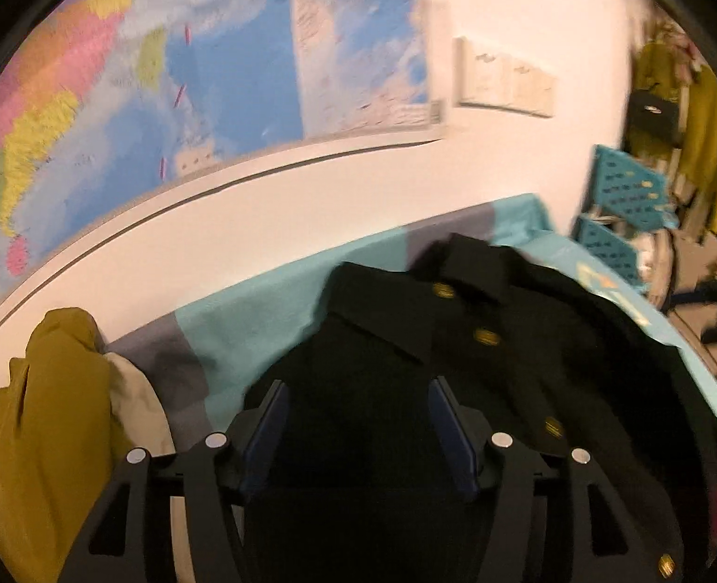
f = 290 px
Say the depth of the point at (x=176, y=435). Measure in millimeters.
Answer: 167 mm.
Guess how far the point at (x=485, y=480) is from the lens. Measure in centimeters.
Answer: 5.7 cm.
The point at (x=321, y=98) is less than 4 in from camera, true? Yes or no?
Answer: No.
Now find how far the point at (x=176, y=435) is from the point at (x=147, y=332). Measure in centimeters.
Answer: 9.2 cm.
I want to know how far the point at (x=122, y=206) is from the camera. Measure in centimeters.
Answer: 14.3 cm.
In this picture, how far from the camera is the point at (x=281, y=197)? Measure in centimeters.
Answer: 21.5 cm.
